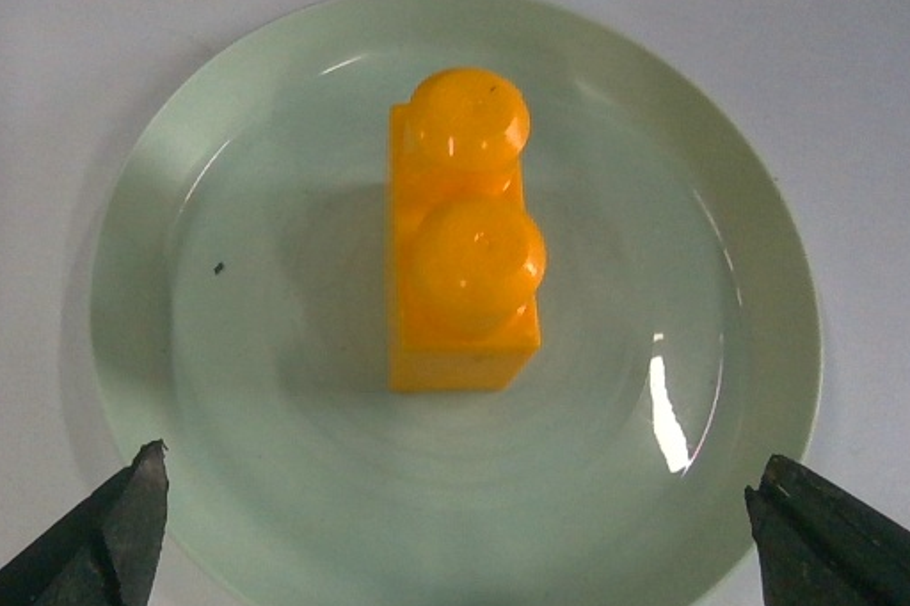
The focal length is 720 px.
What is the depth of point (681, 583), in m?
0.170
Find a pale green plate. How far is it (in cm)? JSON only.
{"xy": [253, 103], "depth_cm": 21.2}
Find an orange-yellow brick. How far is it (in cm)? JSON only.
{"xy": [464, 255], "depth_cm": 14.2}
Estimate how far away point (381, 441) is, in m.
0.185
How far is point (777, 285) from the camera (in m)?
0.198
